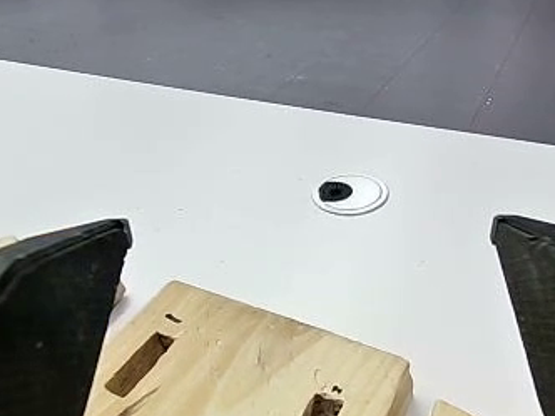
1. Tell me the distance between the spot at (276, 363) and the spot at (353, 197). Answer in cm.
18.1
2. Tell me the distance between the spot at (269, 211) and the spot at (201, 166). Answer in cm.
9.7
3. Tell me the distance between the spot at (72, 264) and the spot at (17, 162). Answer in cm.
45.7
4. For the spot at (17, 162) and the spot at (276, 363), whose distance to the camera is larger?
spot at (17, 162)
